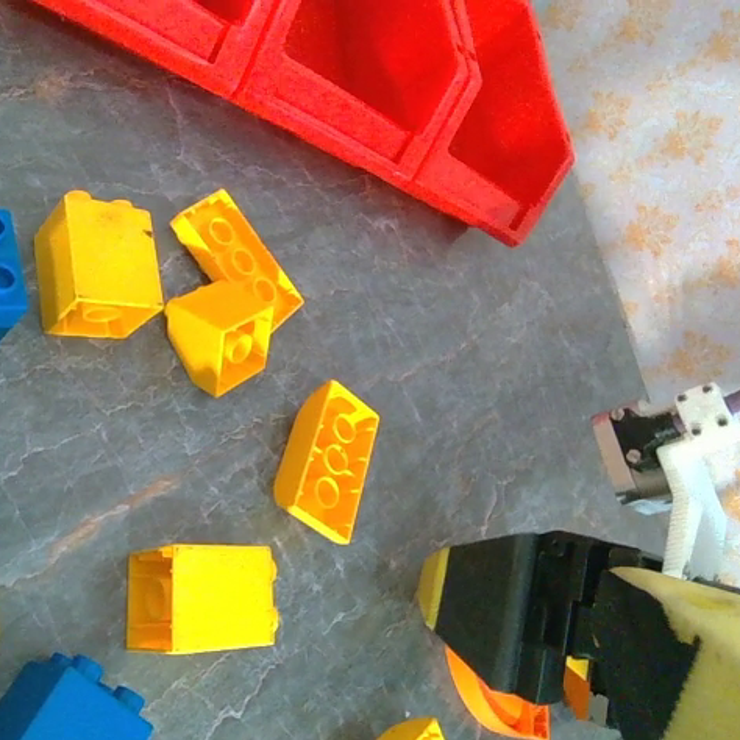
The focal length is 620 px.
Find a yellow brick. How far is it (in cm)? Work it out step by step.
Pixel: (203, 597)
Endpoints: (127, 598), (275, 598)
Size in pixels = 275 - 127 = 148 px
Real size ≈ 5.0 cm
Depth = focal length × real size / size in pixels = 620 × 5.0 / 148 = 20.9 cm
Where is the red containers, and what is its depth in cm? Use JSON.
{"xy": [383, 71], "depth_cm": 36.7}
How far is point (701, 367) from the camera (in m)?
0.602
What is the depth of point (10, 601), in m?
0.184
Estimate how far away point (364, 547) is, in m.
0.285
